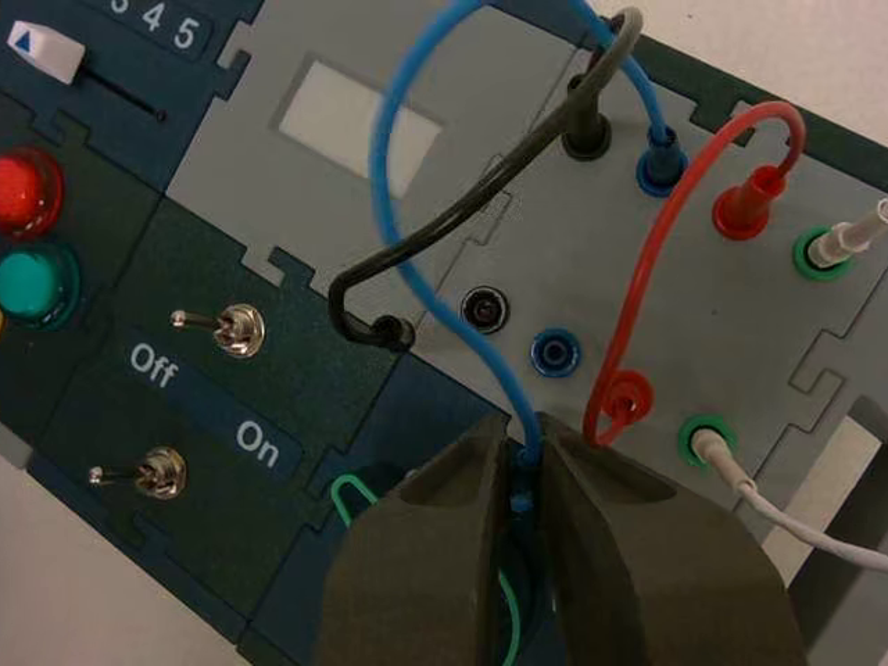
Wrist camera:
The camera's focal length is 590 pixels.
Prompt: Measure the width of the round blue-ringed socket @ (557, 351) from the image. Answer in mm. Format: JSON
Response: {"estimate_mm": 14}

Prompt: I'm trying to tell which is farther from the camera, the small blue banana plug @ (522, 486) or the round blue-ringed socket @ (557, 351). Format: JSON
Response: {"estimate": "round blue-ringed socket"}

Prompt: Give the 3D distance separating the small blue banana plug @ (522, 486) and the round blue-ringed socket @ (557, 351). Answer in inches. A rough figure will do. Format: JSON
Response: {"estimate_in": 2}

